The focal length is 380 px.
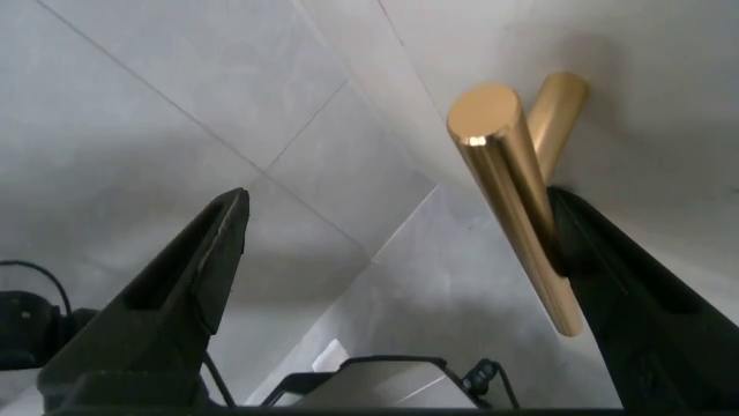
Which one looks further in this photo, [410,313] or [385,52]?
[410,313]

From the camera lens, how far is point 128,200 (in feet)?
1.783

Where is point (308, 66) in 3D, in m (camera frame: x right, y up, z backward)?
(-0.085, 0.199, -0.543)

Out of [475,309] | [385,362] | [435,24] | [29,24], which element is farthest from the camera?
[475,309]

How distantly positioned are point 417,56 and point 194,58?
0.289 meters

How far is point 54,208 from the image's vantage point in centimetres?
50.6

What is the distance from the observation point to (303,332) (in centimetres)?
91.2

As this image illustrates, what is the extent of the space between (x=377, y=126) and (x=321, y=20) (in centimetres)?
22.0

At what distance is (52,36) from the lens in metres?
0.401

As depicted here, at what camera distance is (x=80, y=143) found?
472 millimetres

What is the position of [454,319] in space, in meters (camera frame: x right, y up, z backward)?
(0.172, -0.227, -0.761)

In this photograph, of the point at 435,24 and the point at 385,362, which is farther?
the point at 385,362

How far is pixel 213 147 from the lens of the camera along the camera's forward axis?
1.804 ft

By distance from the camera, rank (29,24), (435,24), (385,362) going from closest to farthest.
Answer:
(435,24), (29,24), (385,362)

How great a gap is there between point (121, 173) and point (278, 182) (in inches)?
8.80

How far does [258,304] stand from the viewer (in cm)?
78.9

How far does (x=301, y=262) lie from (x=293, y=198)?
0.546 feet

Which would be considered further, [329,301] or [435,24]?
[329,301]

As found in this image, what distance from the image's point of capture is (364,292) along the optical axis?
0.898 meters

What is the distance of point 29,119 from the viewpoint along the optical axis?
1.424 feet

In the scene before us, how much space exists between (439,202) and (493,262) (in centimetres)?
18.3

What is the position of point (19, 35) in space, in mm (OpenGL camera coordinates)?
(-359, 176, -391)

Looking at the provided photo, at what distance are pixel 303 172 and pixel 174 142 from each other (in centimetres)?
20.4
